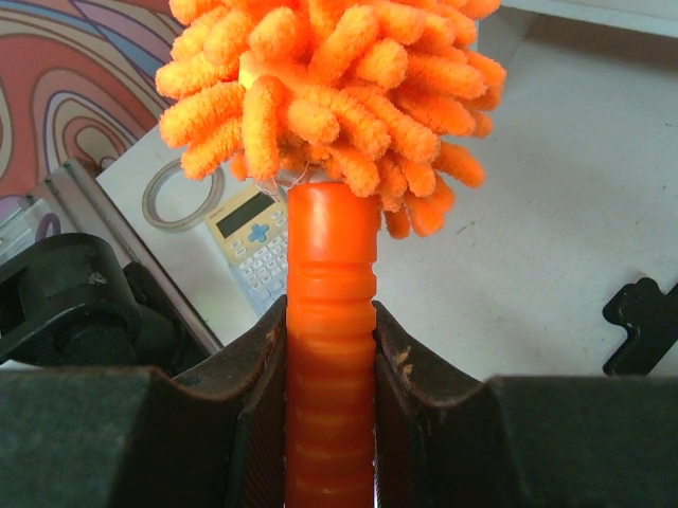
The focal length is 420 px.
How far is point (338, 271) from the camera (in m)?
0.10
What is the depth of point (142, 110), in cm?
56.0
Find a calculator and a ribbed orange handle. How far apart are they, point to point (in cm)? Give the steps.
Calculator: pixel (248, 224), depth ~ 39.6 cm
Ribbed orange handle: pixel (333, 222), depth ~ 10.1 cm
Offset across the image ~ 8.6 cm
Depth offset = 39.6 - 10.1 = 29.5 cm
Straight-line distance = sqrt(offset across the image**2 + depth offset**2) = sqrt(8.6**2 + 29.5**2) = 30.7 cm
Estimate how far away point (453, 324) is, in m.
0.32
